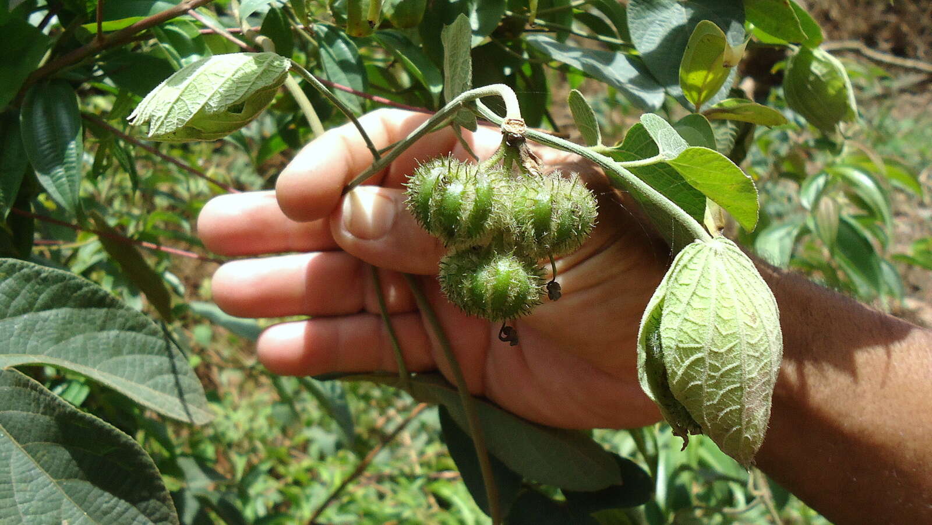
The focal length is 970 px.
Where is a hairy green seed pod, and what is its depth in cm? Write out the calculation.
Position in the image: (712, 347)
Endpoints: (703, 242), (723, 451)
Size in the image = √((723 - 703)² + (451 - 242)²) = 210 px
Actual size ≈ 6.5 cm
Depth = focal length · actual size / size in the image = 970 · 6.5 / 210 = 30.0 cm
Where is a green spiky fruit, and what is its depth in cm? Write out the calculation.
Position in the image: (491, 282)
Endpoints: (440, 273), (543, 292)
Size in the image = √((543 - 440)² + (292 - 273)²) = 105 px
Actual size ≈ 3.7 cm
Depth = focal length · actual size / size in the image = 970 · 3.7 / 105 = 34.2 cm
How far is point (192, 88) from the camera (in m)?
0.329
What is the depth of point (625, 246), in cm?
43.2
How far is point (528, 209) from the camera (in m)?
0.335
